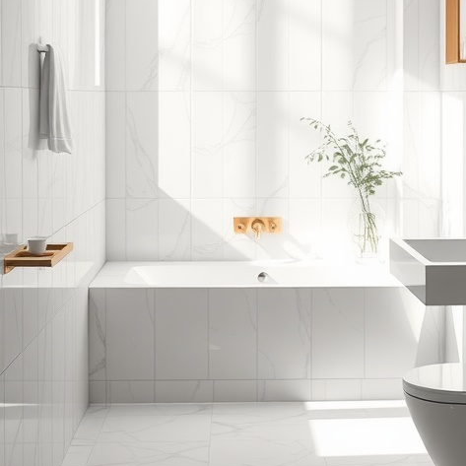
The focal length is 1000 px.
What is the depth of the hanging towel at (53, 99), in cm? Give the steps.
Edges: (43, 46), (57, 153)
Actual size ≈ 36.9 cm
Apparent size = sqrt((57 - 43)^2 + (153 - 46)^2) = 108 px
Depth = focal length * actual size / apparent size = 1000 * 36.9 / 108 = 341.7 cm
